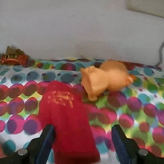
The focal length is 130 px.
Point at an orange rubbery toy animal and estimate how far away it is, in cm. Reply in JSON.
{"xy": [104, 77], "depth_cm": 17.8}
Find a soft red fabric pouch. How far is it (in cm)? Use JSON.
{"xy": [67, 125], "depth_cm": 12.7}
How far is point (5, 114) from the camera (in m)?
0.184
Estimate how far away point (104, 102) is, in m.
0.199
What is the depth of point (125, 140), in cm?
8.9
